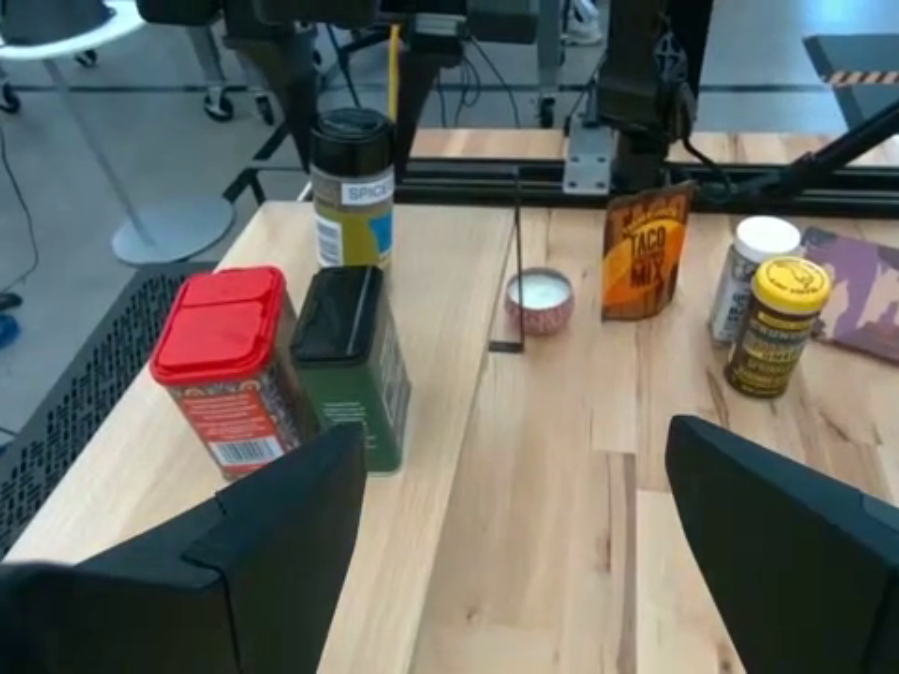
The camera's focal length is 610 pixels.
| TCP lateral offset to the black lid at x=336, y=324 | 64 mm left |
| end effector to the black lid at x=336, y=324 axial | 137 mm |
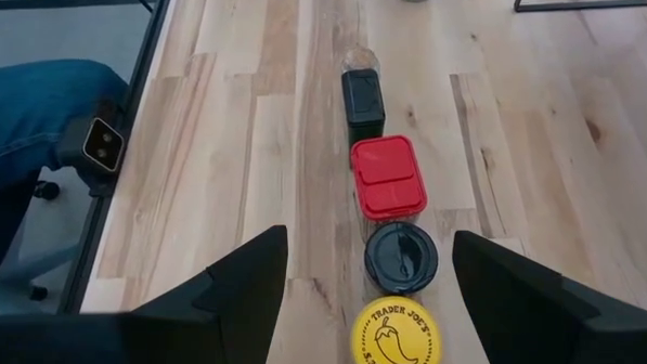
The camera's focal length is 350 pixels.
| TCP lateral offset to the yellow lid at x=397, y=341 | 20 mm right |
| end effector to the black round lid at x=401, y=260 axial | 85 mm |
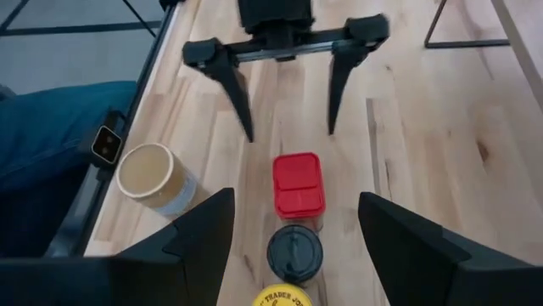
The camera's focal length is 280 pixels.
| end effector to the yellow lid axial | 56 mm |
